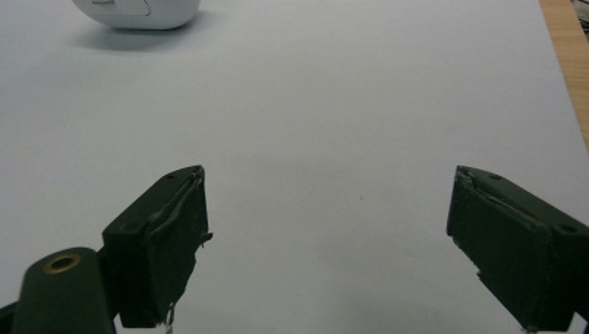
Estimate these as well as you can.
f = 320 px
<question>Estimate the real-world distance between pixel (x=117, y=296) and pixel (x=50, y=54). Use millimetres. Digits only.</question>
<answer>355</answer>
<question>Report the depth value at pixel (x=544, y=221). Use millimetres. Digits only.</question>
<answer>66</answer>
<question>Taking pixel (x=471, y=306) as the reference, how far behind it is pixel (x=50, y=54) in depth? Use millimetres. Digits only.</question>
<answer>182</answer>
